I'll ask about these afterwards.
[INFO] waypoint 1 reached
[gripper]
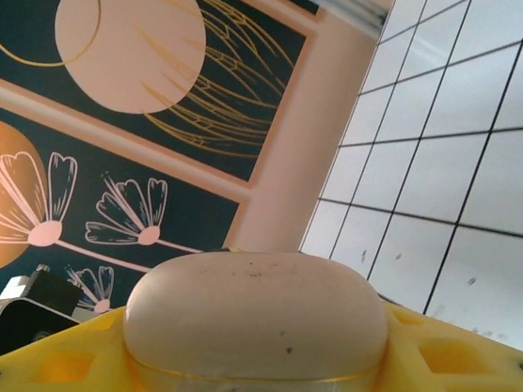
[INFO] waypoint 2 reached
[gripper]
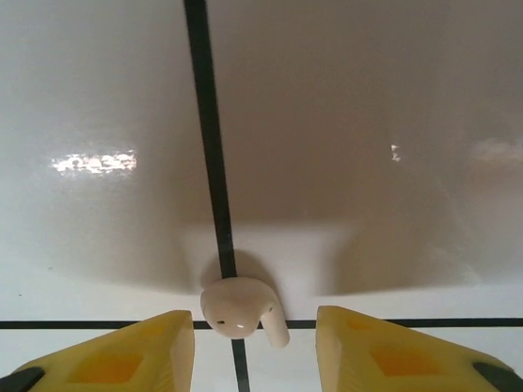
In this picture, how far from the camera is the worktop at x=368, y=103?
72 mm
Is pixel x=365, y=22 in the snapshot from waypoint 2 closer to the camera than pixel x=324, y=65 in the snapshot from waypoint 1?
yes
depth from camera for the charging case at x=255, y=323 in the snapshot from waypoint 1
65 mm
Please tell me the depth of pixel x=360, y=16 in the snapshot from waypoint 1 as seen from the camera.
738 mm
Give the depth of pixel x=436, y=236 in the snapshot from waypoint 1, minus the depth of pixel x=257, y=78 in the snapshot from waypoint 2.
326 mm
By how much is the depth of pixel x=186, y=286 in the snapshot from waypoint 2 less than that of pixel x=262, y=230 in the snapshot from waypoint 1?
618 mm
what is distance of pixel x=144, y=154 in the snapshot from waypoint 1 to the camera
650 mm
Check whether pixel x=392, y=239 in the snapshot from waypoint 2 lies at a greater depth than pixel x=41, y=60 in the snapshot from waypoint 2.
yes
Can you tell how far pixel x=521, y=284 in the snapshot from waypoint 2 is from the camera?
99 mm
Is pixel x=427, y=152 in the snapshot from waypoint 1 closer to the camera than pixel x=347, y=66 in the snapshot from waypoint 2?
no
